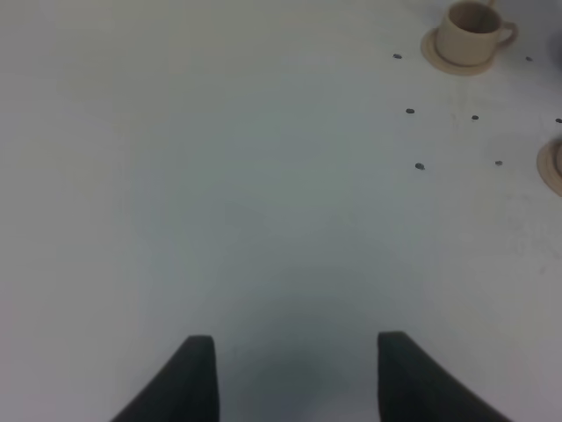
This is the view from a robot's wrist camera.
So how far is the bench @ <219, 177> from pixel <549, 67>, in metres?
0.315 m
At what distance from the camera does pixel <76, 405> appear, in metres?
0.311 m
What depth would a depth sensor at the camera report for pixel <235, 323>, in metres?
0.342 m
